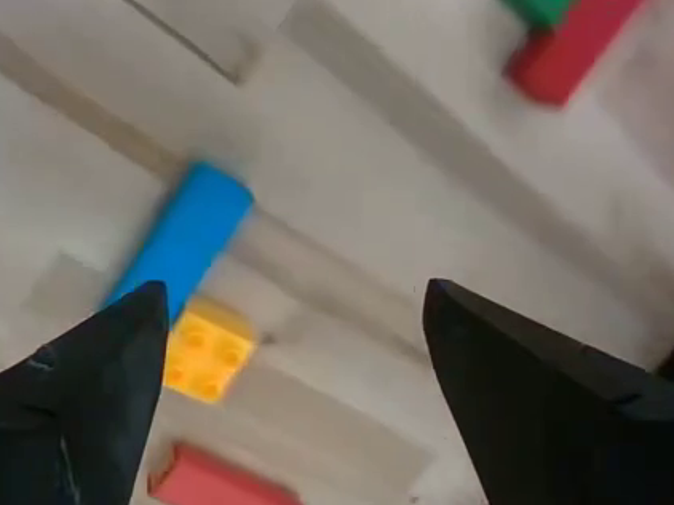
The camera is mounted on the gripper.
Input: Between saying the yellow cube at pixel <210, 347> is on the photo's right and saying it is on the photo's left, which is accurate, the first or the second?
Output: the second
Input: If a banner gradually covered the image from the top down, which of the red bar at pixel <555, 61> or the yellow cube at pixel <210, 347> would be hidden first?
Output: the red bar
Input: To make the red bar at pixel <555, 61>'s bounding box enclose the yellow cube at pixel <210, 347> as well, do you extend it on the left or right side?
Output: left
